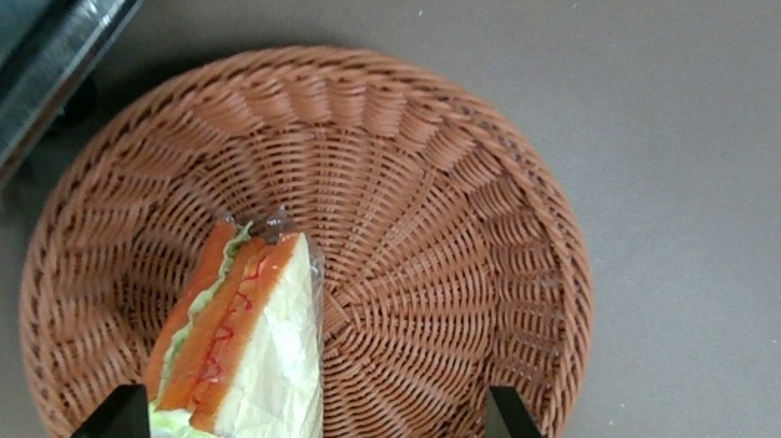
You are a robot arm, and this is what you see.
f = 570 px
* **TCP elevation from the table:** 18.1cm.
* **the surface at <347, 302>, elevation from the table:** 2.2cm.
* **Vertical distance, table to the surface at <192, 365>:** 11.0cm.
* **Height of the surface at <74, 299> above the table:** 4.1cm.
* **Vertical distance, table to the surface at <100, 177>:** 5.1cm.
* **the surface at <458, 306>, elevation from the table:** 2.0cm.
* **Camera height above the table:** 33.1cm.
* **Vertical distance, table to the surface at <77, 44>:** 8.0cm.
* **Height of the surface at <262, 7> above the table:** 0.0cm.
